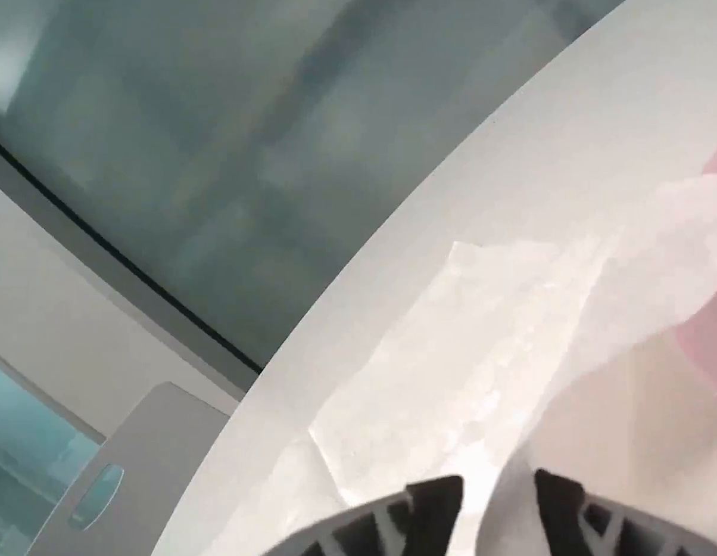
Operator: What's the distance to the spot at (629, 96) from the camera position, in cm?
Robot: 36.1 cm
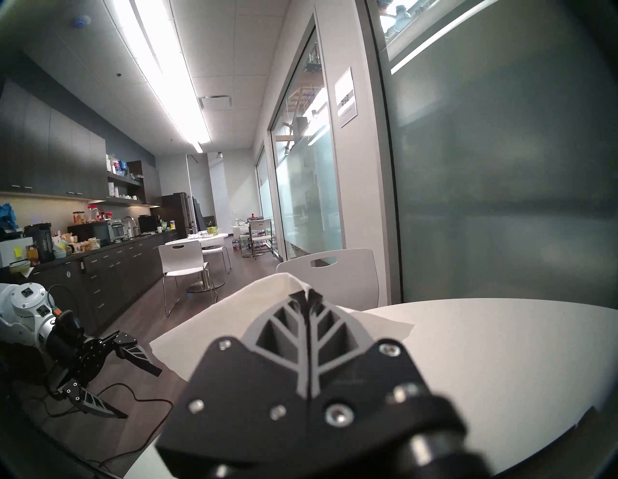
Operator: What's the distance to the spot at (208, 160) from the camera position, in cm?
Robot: 610.2 cm
